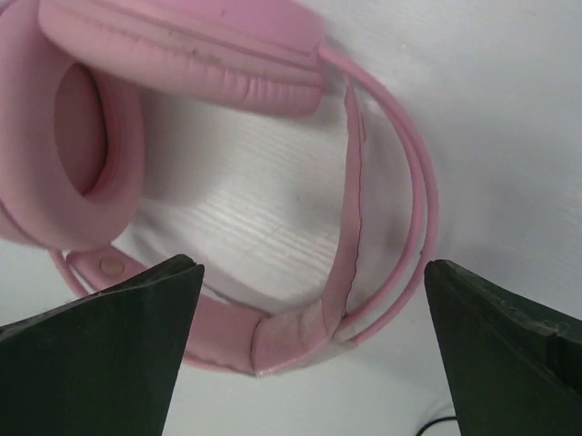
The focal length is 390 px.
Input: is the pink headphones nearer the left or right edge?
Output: left
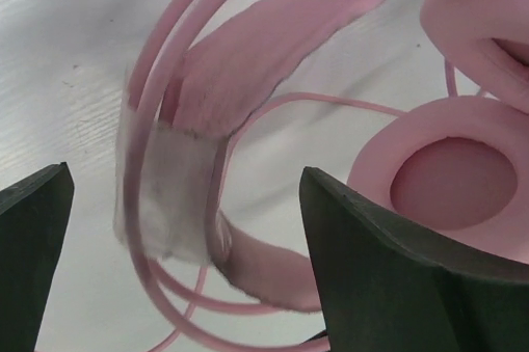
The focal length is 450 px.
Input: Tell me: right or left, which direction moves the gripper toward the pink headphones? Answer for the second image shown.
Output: right
